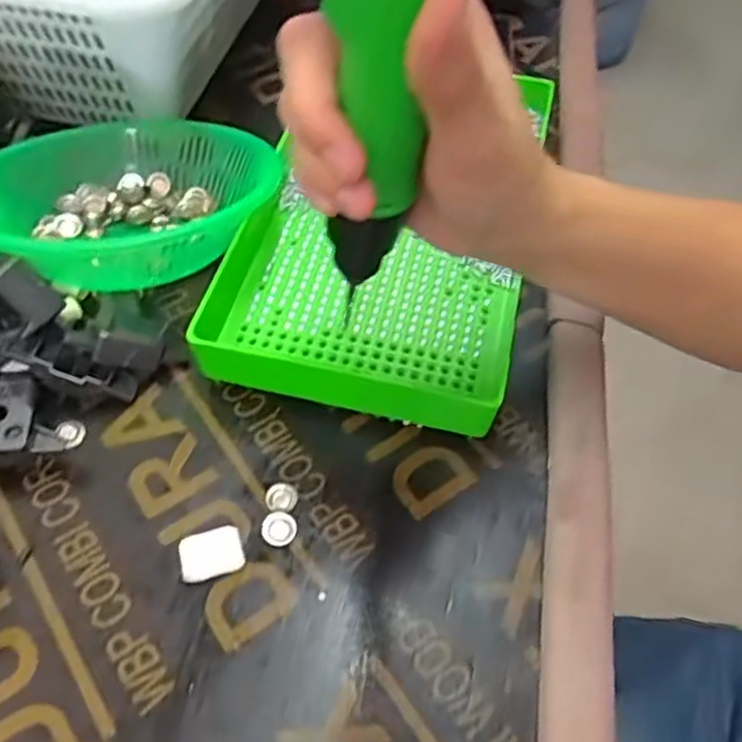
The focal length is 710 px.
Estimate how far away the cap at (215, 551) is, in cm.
30.6
